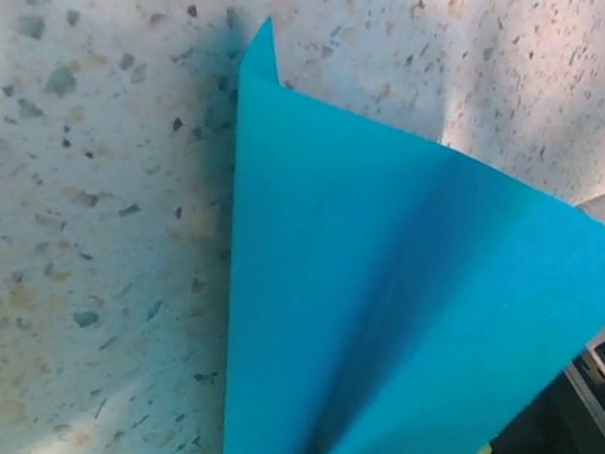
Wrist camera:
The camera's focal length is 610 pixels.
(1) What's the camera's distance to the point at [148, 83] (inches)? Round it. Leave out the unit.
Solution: 3
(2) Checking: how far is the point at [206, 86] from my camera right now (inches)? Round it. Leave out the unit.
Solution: 4
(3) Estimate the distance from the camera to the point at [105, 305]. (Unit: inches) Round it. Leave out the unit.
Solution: 4
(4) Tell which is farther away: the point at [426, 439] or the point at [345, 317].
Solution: point at [345, 317]
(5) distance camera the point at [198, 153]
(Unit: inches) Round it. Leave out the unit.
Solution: 4
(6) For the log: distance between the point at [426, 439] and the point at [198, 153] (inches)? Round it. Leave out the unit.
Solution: 2
